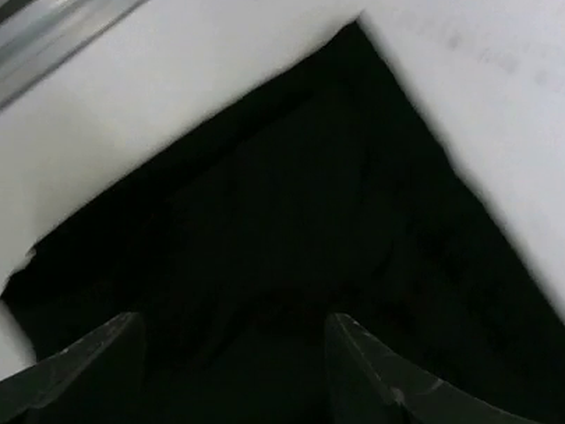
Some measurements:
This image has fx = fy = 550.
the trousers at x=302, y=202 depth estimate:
11.3 inches
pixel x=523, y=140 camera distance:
12.3 inches
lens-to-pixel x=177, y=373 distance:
10.6 inches
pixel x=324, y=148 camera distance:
11.5 inches
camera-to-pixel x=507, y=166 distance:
12.2 inches
